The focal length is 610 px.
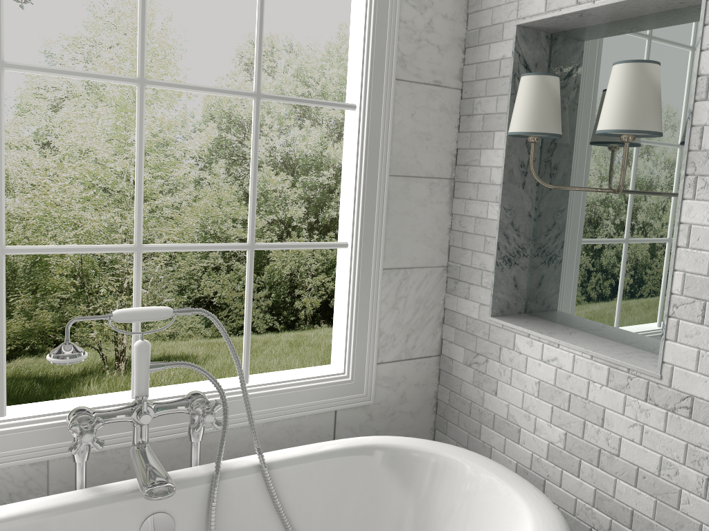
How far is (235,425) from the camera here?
85.3 inches

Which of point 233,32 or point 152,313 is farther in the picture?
point 233,32

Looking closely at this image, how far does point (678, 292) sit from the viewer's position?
5.63 feet

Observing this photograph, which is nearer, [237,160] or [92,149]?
[92,149]

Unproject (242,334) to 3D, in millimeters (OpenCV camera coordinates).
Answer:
(-1398, 1184, 7671)

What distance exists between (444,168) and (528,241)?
0.44 m

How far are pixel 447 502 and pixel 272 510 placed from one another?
22.6 inches

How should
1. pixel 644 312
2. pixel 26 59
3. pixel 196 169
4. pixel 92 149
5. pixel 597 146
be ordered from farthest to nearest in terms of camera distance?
pixel 196 169, pixel 92 149, pixel 26 59, pixel 597 146, pixel 644 312

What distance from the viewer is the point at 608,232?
2118 millimetres

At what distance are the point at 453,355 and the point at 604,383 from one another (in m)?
0.73

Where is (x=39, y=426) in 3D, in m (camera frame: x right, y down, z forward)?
(-0.94, 0.56, 1.84)

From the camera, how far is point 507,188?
91.0 inches

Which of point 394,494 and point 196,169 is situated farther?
point 196,169

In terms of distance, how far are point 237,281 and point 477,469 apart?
5.84 metres

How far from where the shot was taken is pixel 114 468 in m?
1.97

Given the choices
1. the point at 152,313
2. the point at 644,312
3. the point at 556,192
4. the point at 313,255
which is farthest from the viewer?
the point at 313,255

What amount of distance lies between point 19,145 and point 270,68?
288 cm

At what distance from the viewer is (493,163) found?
234cm

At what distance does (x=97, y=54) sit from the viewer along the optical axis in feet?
21.0

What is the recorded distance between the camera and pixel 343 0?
7.77m

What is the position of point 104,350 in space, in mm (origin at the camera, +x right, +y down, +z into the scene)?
(-2784, 1242, 6844)

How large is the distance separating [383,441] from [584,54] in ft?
5.08

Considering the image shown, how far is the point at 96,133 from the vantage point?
21.3 feet
